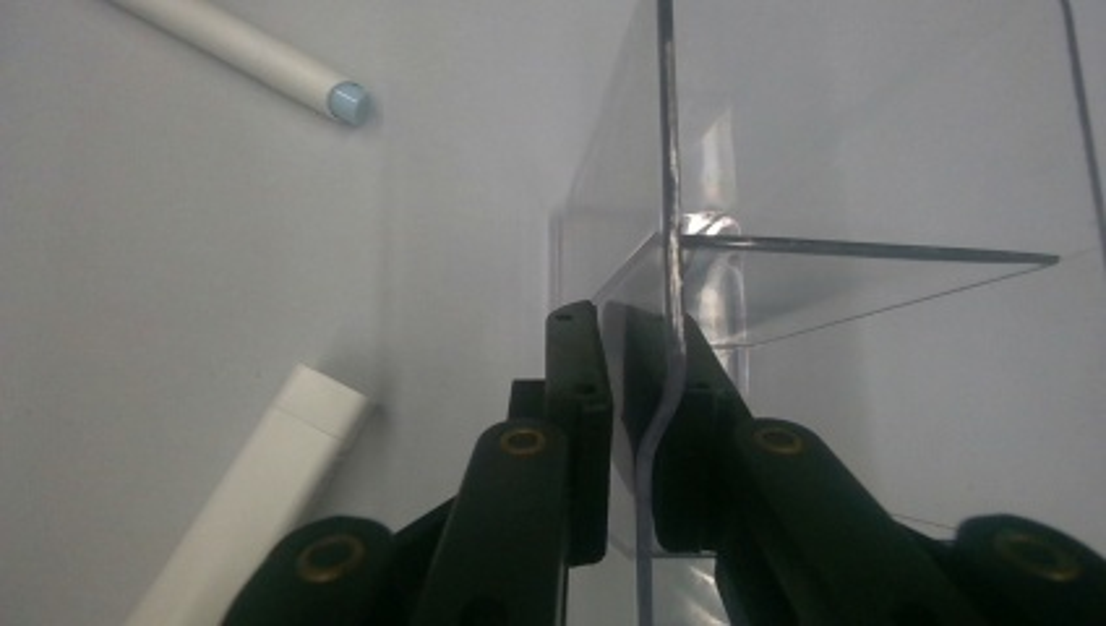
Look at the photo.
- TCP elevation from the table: 6 cm.
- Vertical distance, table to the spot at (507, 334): 0 cm.
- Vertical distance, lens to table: 16 cm.
